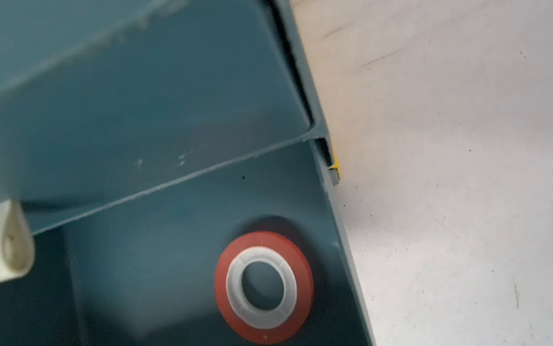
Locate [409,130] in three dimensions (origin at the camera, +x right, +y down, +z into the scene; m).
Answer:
(0.095, -0.028, 0.249)

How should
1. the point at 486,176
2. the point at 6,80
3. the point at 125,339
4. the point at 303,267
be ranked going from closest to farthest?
1. the point at 6,80
2. the point at 303,267
3. the point at 125,339
4. the point at 486,176

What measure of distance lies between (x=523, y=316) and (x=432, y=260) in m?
0.059

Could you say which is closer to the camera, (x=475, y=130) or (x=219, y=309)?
(x=219, y=309)

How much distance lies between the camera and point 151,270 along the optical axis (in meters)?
0.209

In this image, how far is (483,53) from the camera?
0.806ft

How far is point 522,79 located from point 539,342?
15.9 cm

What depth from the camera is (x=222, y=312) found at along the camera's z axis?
0.602ft

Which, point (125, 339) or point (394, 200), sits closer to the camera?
point (125, 339)

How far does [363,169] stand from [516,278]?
115mm

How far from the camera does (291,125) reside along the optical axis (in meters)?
0.087

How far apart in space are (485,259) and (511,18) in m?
0.156

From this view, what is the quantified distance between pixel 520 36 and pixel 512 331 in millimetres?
183

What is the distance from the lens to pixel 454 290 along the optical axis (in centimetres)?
22.9

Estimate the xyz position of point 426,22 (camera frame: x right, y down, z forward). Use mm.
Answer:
(109, -104, 257)

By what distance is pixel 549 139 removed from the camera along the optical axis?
229mm

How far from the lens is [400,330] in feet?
0.763

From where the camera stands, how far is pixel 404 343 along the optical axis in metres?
0.231

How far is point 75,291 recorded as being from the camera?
213 mm

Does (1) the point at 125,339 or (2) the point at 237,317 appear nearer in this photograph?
(2) the point at 237,317

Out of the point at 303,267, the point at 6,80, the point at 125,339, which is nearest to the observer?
the point at 6,80

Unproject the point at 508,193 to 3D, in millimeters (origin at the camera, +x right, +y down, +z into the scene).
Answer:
(152, 13, 230)
